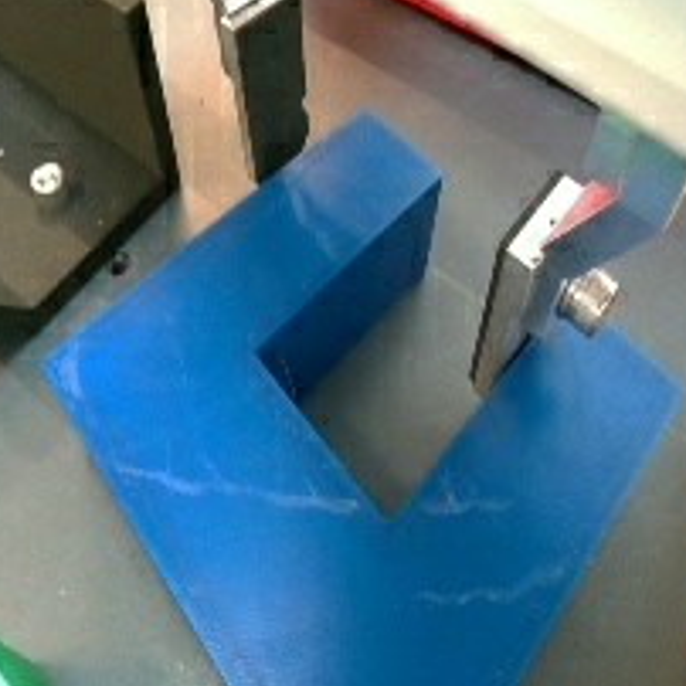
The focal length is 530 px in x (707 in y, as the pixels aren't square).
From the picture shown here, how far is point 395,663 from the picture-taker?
3.53 inches

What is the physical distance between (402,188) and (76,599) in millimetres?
110

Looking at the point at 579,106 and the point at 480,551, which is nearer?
the point at 480,551

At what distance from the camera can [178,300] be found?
12.4cm

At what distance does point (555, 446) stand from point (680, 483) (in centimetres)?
5.7

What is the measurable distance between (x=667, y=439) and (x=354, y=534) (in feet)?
0.32

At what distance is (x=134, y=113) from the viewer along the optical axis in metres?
0.16

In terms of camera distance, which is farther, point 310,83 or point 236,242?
point 310,83

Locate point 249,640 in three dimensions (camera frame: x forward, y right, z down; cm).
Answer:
(9.4, -1.7, 4.0)

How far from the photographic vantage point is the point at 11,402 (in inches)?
5.59

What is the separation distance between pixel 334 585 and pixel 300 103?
0.11 metres

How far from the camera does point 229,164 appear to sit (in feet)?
0.61

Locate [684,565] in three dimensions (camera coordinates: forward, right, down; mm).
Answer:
(128, 84, 41)

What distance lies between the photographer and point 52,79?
0.18 m

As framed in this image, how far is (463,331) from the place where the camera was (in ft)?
0.52

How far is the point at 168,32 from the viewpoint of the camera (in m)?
0.22

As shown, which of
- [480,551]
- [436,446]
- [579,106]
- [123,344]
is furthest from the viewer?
[579,106]

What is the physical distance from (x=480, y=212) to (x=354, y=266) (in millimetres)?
67

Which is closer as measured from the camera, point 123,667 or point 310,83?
point 123,667

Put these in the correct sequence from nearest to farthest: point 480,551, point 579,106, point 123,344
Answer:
point 480,551
point 123,344
point 579,106

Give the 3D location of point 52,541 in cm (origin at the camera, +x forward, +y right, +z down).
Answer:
(12.6, -7.0, 3.6)

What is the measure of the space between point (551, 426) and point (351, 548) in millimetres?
46

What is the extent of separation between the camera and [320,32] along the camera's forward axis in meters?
0.22
